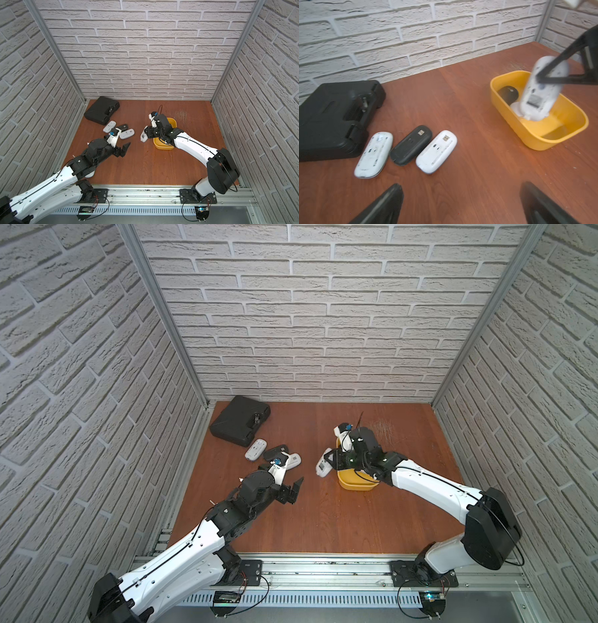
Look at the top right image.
Prompt: How far are the pincers' tips from the scuffed white mouse located at x=374, y=155? A rough figure will do. Tell me briefly.
Response: Approximately 11 inches.

Prompt: Looking down from my wrist, is the flat black mouse located at x=411, y=145 off to my left? (Y/N)
Response: Y

Prompt: Along the gripper's pointing direction, how far is the fingertip plane from the flat black mouse located at x=411, y=145? A rough figure will do. Tell me briefly.
Response: About 7 inches along the axis.

Prompt: tcp to the black hard case located at x=325, y=120 along the approach axis, how far
A rough figure will do. Tell me briefly.
Response: About 8 inches.

Prompt: how far do the fingers have to go forward to get to the clean white mouse located at x=436, y=152
A rough figure will do. Tell me briefly.
Response: 6 inches along the approach axis.

Prompt: Which way, and how far, should the hand shift sideways to be centered on the black hard case located at x=325, y=120? A rough figure will do. Tell me briefly.
Response: Around 13 inches to the left.

